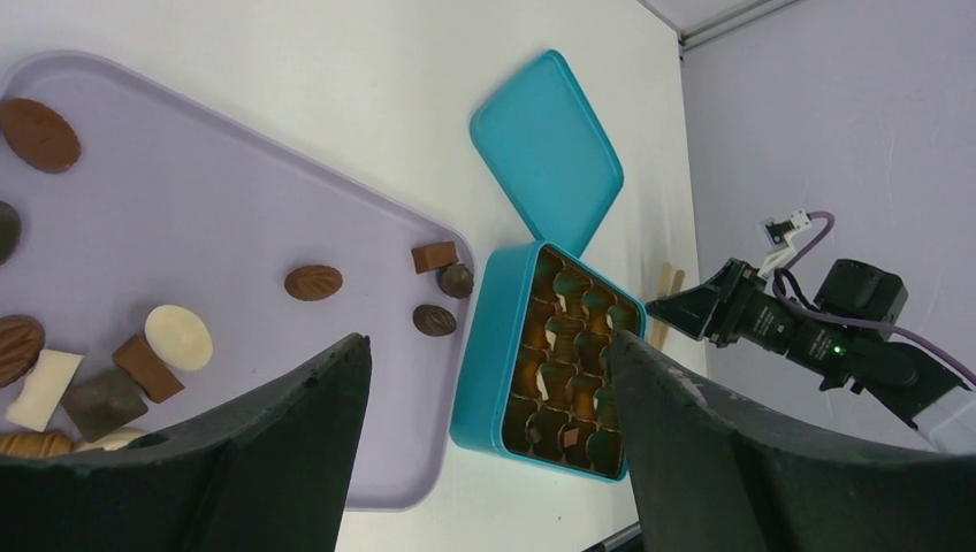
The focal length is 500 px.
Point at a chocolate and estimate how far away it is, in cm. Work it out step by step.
Pixel: (103, 403)
Edges: (90, 380), (117, 428)
Size in pixels = √((117 − 90)² + (428 − 380)²) = 55 px
Physical size ≈ 2.7 cm
Distance from the camera = focal length × physical size ÷ size in pixels = 500 × 2.7 ÷ 55 = 24.5 cm
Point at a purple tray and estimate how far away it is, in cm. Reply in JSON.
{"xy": [191, 209], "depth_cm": 29.3}
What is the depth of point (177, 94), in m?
0.289
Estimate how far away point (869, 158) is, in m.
0.684
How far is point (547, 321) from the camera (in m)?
0.441
